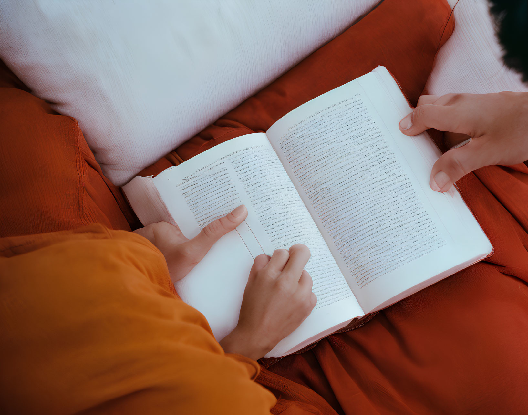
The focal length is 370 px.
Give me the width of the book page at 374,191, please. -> 127 mm
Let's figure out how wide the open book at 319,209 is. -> 288 mm
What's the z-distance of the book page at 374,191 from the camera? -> 335 mm
